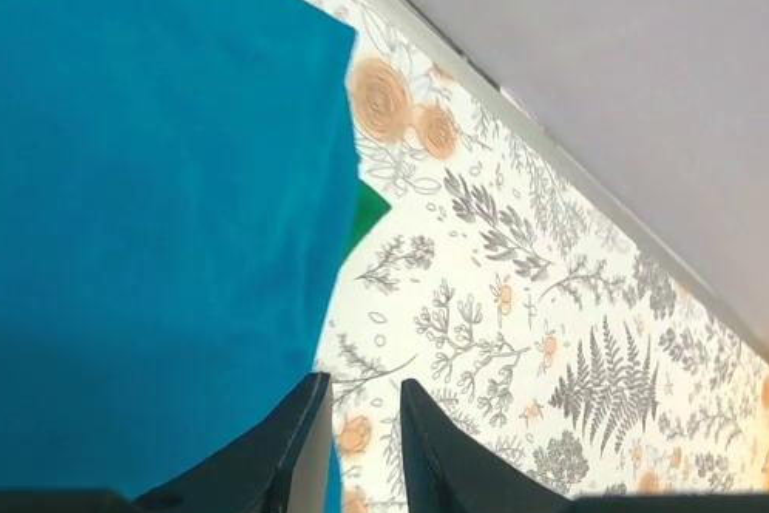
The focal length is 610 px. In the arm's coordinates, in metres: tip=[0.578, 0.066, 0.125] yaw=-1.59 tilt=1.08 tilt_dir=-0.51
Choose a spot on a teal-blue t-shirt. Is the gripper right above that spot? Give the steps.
Teal-blue t-shirt: at (122, 161)
Spot straight below the gripper: (201, 366)
Offset right in the picture ≈ -0.029 m
Offset up in the picture ≈ 0.067 m
Picture right, in the arm's axes = (cos(yaw), sin(yaw)) = (cos(-1.59), sin(-1.59)) = (-0.019, -1.000)
Picture up, in the arm's axes = (-sin(yaw), cos(yaw)) = (1.000, -0.019)
Move = offset right * picture right + offset up * picture up = -0.029 * (-0.019, -1.000) + 0.067 * (1.000, -0.019) = (0.068, 0.028) m
Goal = tip + move = (0.578, 0.066) + (0.068, 0.028) = (0.646, 0.094) m
Distance to move = sqrt(0.068^2 + 0.028^2) = 0.074 m
Lined up (within 0.02 m)? 0.074 >= 0.02, so no
